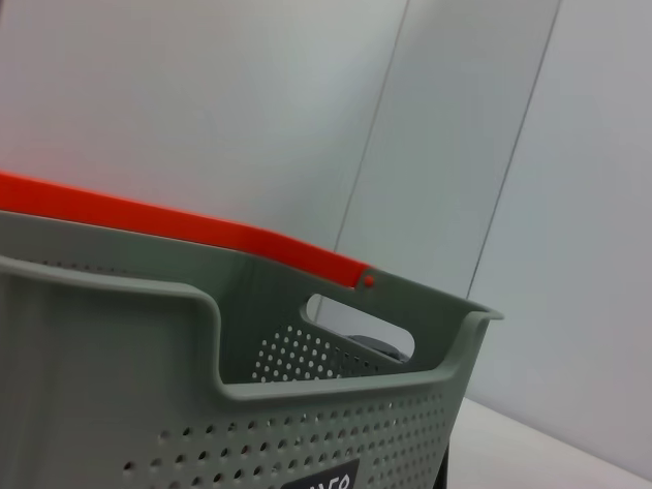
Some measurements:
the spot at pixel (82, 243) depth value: 441 mm
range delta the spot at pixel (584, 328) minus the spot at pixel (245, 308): 350 mm
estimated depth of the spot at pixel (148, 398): 204 mm
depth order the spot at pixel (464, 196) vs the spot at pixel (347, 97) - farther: the spot at pixel (464, 196)
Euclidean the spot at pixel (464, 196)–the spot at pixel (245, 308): 447 mm
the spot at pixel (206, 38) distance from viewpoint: 495 mm
